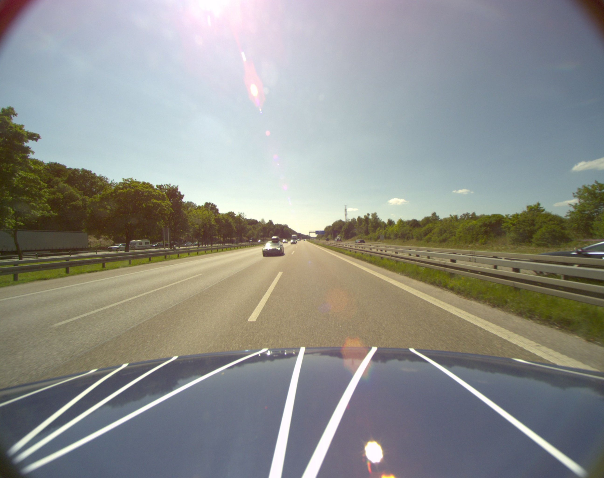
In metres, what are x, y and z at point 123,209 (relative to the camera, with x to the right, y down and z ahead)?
(-23.92, -4.24, 28.25)

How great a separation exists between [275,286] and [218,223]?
55229mm

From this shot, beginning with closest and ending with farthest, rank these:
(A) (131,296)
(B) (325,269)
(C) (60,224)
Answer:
1. (A) (131,296)
2. (B) (325,269)
3. (C) (60,224)

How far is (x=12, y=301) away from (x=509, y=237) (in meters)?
48.1

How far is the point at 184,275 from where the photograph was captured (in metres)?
10.4

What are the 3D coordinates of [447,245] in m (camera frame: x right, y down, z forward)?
(30.59, 0.84, 44.86)

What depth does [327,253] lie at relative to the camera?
22.1 meters

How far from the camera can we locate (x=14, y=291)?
7.93 m

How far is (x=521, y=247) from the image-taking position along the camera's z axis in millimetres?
30147

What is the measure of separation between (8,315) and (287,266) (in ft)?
32.4

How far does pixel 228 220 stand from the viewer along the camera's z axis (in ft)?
199

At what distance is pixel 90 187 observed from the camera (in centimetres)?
5482

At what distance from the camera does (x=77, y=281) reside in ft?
31.9

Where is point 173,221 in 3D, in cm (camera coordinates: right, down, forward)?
(-2467, -370, 4016)

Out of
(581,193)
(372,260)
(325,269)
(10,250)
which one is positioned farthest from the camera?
(10,250)

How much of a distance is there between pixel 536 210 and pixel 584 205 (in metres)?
7.31

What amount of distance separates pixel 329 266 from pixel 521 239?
3514cm

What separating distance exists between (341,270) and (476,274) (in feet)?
17.7

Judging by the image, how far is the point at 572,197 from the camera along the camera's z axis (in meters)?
26.6

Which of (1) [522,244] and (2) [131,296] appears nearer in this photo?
(2) [131,296]

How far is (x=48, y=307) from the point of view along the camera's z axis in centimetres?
572

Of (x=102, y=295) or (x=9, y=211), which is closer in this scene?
(x=102, y=295)

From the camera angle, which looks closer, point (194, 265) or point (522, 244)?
point (194, 265)
